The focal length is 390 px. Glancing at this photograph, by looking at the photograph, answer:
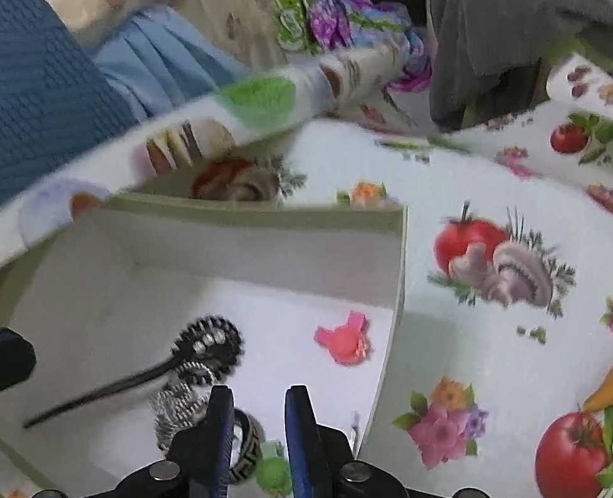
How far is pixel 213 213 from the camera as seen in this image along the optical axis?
0.208 m

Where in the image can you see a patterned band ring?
(247,445)

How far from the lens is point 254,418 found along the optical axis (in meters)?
0.233

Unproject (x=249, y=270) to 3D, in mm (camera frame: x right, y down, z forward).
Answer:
(-40, 15, 269)

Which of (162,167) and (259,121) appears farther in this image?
(259,121)

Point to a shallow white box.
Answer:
(398, 281)

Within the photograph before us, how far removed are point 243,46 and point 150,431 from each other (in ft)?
2.227

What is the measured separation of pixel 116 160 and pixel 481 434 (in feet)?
0.989

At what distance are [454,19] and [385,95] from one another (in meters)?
0.227

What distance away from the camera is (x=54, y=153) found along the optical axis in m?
0.301

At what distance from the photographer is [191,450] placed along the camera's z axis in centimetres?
7.8

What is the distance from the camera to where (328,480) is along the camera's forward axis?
73mm

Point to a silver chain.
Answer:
(177, 410)

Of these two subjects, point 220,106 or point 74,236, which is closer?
point 74,236

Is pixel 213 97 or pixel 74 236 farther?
pixel 213 97

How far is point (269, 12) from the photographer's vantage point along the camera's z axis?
0.690 meters

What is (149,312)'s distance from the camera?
0.296 metres

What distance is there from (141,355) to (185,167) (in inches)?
5.90

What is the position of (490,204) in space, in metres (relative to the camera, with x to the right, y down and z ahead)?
(0.154, -0.040, 0.296)

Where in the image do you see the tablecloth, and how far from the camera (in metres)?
[508,319], 0.242 metres

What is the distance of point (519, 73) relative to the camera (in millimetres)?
569
